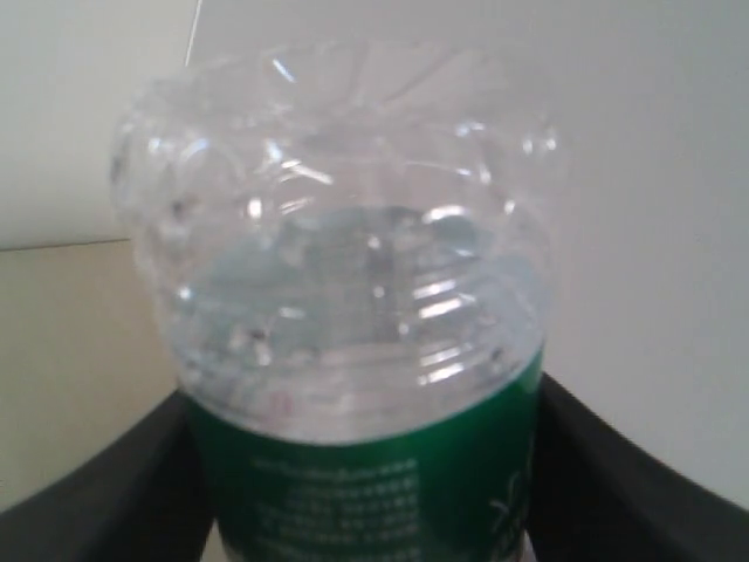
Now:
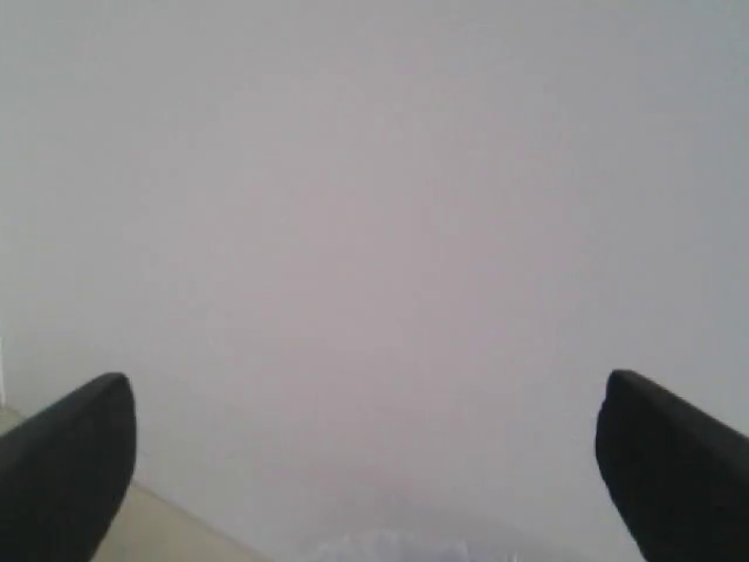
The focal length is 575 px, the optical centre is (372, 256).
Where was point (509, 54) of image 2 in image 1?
out of view
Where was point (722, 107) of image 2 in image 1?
out of view
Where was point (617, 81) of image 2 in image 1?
out of view
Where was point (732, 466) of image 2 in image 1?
on the gripper
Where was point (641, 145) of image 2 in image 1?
out of view
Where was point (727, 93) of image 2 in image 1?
out of view
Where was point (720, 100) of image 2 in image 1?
out of view
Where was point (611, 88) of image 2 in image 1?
out of view
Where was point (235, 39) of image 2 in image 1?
out of view
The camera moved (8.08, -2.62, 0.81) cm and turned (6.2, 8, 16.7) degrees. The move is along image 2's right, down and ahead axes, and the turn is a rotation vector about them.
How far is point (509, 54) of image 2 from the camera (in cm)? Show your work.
Match in image 1: out of view, so can't triangulate
Estimated depth ≈ 36.5 cm
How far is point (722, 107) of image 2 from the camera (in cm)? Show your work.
Match in image 1: out of view, so can't triangulate
Estimated depth ≈ 31.7 cm
